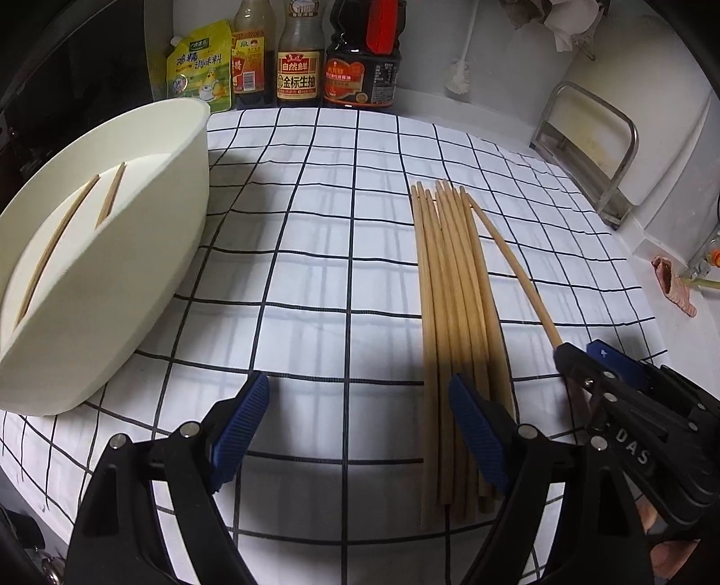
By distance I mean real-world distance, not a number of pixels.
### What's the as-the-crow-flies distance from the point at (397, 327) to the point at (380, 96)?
Straight line: 31.5cm.

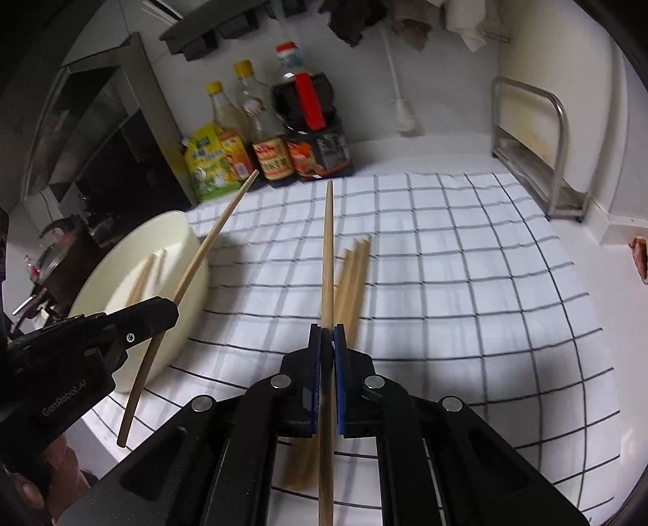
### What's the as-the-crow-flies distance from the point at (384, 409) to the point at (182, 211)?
Straight line: 63.8cm.

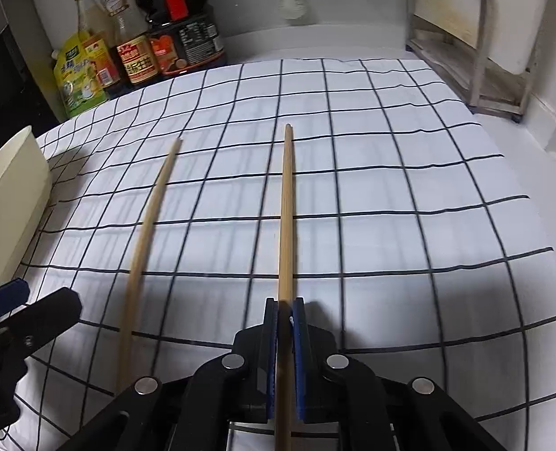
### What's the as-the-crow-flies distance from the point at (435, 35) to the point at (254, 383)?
Straight line: 50.9cm.

